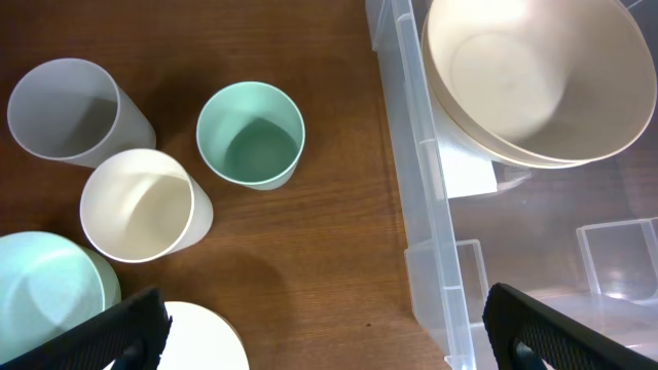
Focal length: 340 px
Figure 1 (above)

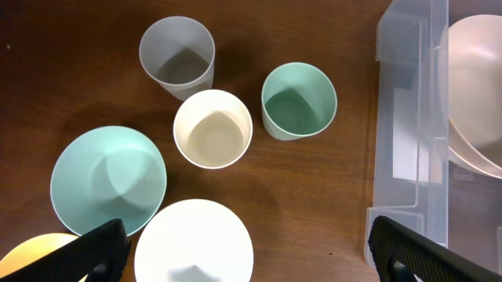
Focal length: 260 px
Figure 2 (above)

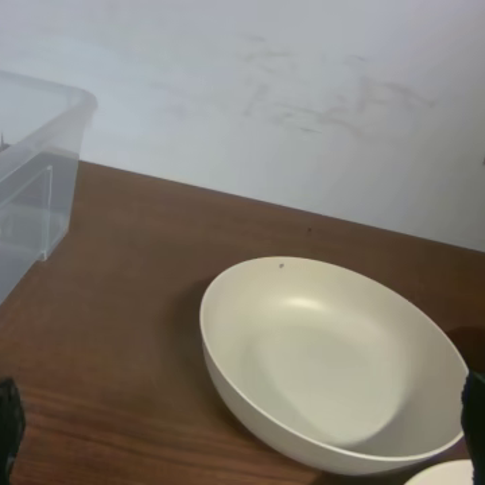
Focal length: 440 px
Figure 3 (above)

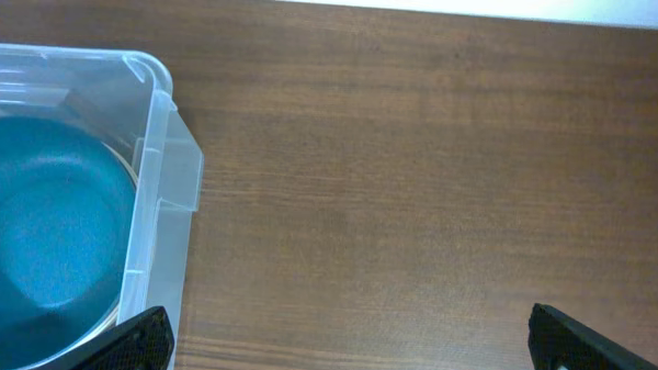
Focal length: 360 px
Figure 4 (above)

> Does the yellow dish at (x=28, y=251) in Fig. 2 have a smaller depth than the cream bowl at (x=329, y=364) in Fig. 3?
yes
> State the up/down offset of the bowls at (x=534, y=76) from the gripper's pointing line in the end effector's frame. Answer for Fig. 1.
2.4 cm up
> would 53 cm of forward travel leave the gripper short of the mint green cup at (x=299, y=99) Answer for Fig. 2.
no
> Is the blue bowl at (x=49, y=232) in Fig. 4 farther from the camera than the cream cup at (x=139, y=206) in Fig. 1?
yes
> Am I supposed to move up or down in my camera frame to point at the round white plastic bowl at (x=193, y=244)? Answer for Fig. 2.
down
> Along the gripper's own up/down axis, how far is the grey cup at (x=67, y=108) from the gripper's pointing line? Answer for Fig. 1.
1.0 cm up
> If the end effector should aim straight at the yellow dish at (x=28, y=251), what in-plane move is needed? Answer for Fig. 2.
23.7 cm left / 15.0 cm down
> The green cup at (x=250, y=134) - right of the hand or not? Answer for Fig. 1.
no
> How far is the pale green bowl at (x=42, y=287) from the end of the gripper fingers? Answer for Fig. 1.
31.8 cm
